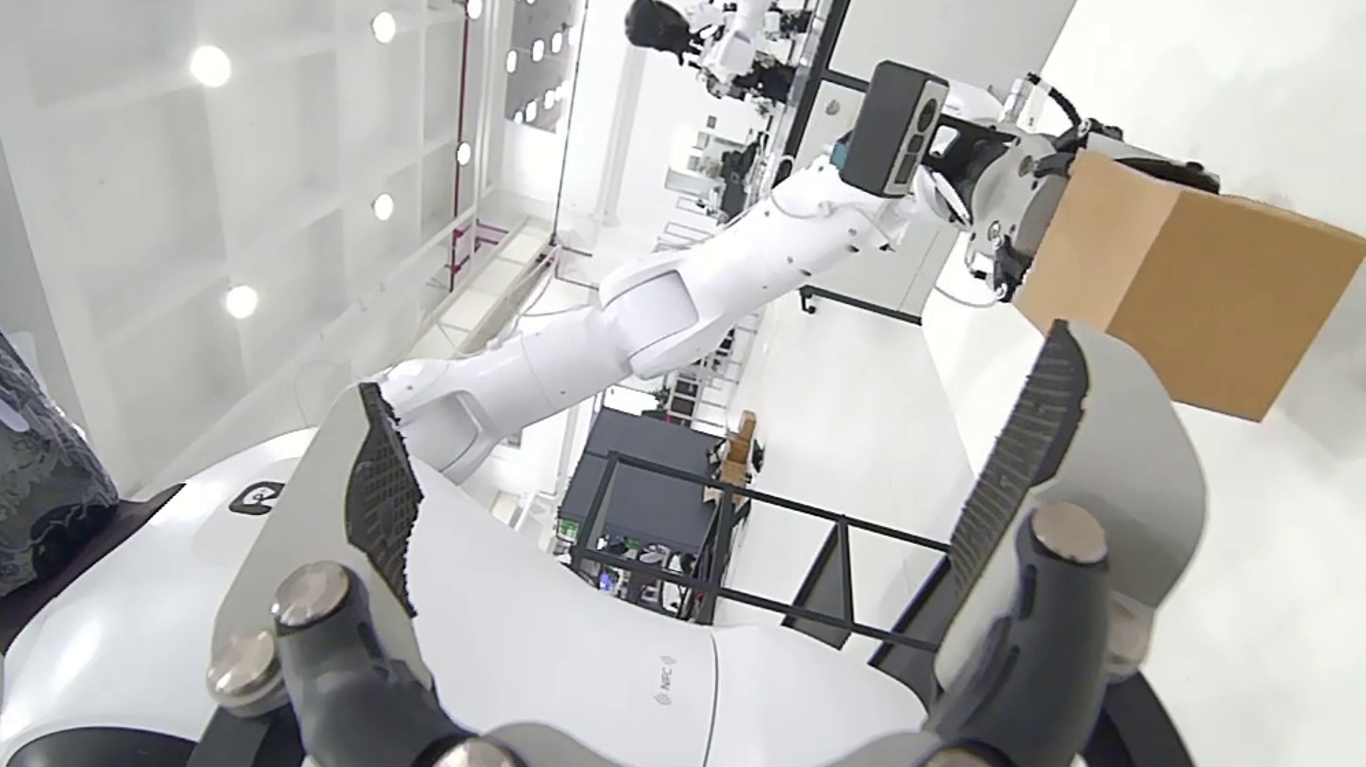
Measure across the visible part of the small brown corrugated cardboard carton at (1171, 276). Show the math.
Physical span ≈ 11.2 cm
Endpoints: (1049, 223), (1313, 338)
Apparent span = √((1313 - 1049)² + (338 - 223)²) = 288 px
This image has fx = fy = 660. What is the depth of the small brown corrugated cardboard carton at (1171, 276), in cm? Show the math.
Depth = focal length × physical span / apparent span = 660 × 11.2 / 288 = 25.7 cm
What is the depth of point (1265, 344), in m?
0.243
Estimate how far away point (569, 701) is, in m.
0.441
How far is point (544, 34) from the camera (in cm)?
595.9
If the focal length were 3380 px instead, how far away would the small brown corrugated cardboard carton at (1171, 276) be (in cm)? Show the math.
Depth = focal length × physical span / apparent span = 3380 × 11.2 / 288 = 131.4 cm
